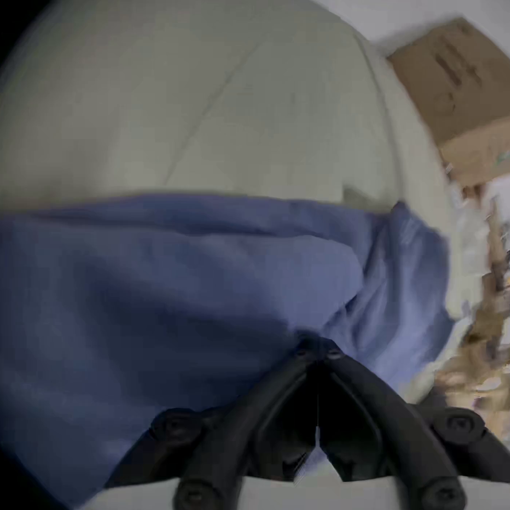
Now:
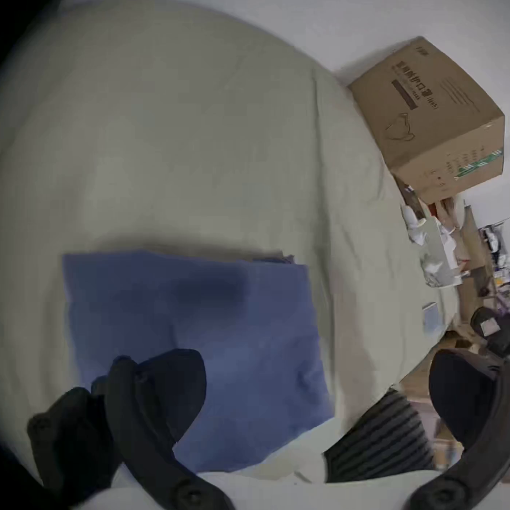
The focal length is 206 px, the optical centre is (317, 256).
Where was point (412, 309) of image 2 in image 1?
[460, 291]
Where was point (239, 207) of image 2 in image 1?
[321, 131]
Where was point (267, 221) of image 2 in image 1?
[352, 158]
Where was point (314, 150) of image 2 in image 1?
[378, 102]
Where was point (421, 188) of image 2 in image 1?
[461, 168]
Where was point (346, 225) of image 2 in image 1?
[415, 187]
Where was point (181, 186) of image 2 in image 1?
[246, 86]
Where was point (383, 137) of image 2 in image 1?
[426, 111]
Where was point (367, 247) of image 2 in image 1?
[431, 216]
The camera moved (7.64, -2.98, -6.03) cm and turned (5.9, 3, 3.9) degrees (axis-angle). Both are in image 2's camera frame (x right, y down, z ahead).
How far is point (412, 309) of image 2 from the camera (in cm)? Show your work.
Same point in image 1: (460, 291)
Lens distortion: too large to triangulate
Estimated depth ≈ 45.7 cm
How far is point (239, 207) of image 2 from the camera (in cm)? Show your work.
Same point in image 1: (321, 131)
Lens distortion: too large to triangulate
Estimated depth ≈ 21.6 cm
